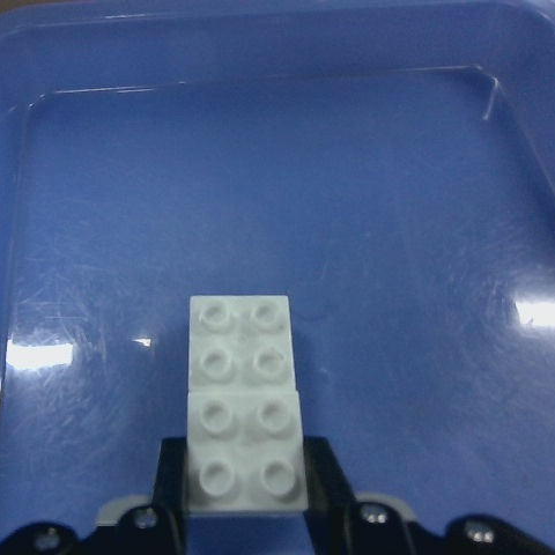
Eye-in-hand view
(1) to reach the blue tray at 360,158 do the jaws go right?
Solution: Yep
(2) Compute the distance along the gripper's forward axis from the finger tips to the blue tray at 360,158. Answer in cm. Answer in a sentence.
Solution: The blue tray at 360,158 is 8.0 centimeters ahead.
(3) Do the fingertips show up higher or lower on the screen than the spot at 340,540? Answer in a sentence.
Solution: In the photo, the fingertips appear higher than the spot at 340,540.
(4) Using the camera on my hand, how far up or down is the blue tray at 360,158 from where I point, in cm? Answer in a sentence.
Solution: Moving 10.0 centimeters up aligns it.
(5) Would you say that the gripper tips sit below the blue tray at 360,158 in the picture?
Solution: Yep.
